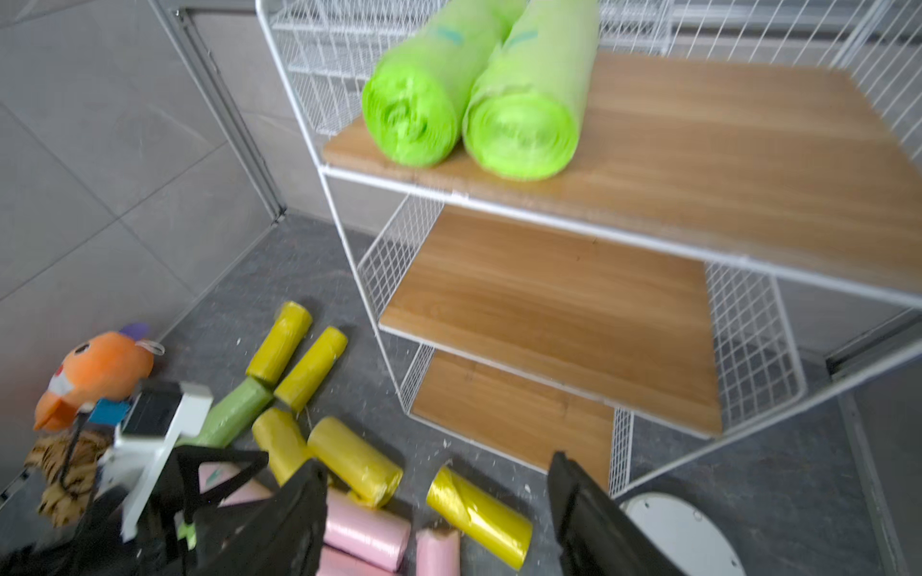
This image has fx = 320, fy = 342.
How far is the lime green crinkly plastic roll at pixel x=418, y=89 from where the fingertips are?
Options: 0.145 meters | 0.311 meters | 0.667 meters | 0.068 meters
0.145 meters
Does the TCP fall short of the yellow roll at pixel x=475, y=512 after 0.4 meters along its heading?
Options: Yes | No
No
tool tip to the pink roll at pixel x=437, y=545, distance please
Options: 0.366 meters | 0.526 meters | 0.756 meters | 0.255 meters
0.366 meters
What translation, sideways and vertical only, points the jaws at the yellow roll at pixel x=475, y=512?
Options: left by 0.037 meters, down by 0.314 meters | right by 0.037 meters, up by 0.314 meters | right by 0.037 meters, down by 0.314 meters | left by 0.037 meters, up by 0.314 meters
right by 0.037 meters, down by 0.314 meters
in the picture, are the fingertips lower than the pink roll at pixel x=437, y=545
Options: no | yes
no
